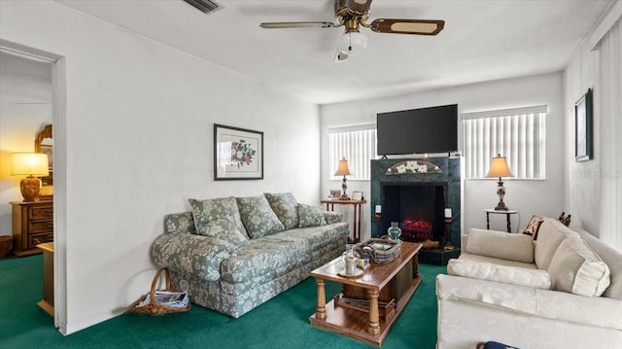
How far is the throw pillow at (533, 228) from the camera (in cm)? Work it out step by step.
Endpoints: (542, 216), (533, 239)
Physical size ≈ 25.9 cm
Apparent size = sqrt((542 - 533)^2 + (239 - 216)^2) = 25 px
Focal length ≈ 300 px
Depth = focal length * physical size / apparent size = 300 * 25.9 / 25 = 310.8 cm
